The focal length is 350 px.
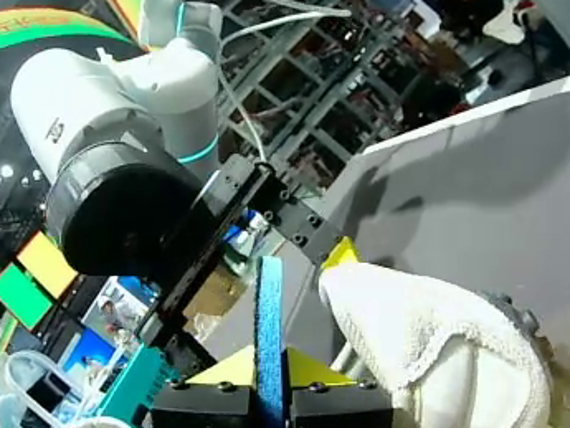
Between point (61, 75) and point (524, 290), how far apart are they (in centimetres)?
37.9

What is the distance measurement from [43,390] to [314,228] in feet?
19.162

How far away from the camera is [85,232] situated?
14.2 cm

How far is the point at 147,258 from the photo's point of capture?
0.604 feet

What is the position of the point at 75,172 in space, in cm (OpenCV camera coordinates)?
(-9.7, -2.0, 14.0)

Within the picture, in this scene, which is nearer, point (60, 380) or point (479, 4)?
point (479, 4)

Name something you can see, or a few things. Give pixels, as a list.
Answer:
- shoe (466, 374)

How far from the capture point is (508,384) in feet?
0.237

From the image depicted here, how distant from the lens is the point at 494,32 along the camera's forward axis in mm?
1625

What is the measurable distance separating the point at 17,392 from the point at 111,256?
5869 millimetres

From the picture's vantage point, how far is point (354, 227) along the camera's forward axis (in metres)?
0.539

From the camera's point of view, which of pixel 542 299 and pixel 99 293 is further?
pixel 99 293

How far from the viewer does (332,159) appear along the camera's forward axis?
7.695 feet

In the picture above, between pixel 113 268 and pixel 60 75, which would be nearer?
pixel 113 268

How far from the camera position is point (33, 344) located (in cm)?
472.2

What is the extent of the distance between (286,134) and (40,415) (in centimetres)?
529.3

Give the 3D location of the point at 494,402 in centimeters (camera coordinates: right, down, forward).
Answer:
(5.6, 5.0, 7.1)

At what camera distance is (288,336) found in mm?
448
